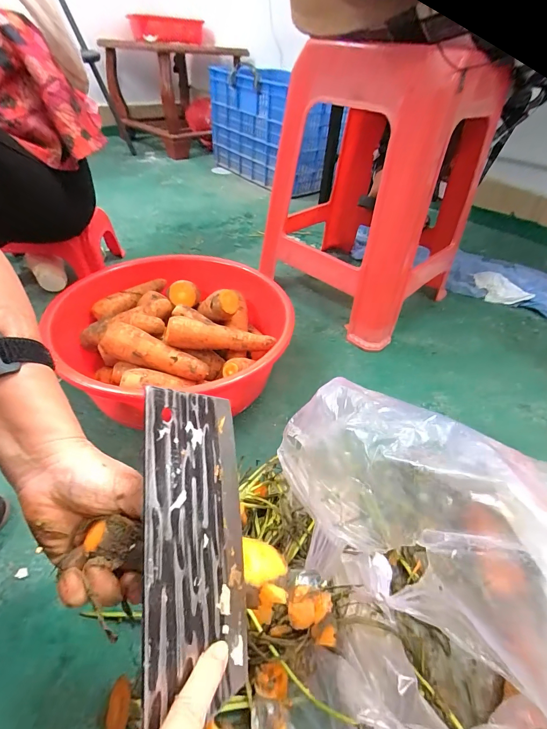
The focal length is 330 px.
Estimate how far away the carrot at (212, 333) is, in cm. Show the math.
Endpoints: (166, 325), (270, 349)
Real size ≈ 16.3 cm
Size in pixels = √((270 − 166)² + (349 − 325)²) = 107 px
Depth = focal length × real size ÷ size in pixels = 330 × 16.3 ÷ 107 = 50.3 cm
